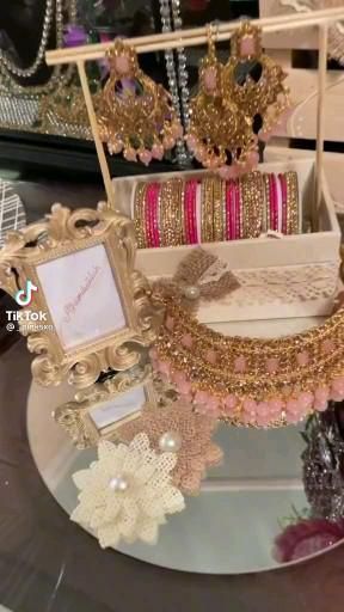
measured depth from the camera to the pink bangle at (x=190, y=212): 34.5 in
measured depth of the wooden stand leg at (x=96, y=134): 32.8 in
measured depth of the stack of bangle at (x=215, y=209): 34.4 in
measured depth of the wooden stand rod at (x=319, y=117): 33.1 in
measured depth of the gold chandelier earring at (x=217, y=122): 32.0 in
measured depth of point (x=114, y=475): 31.8 in
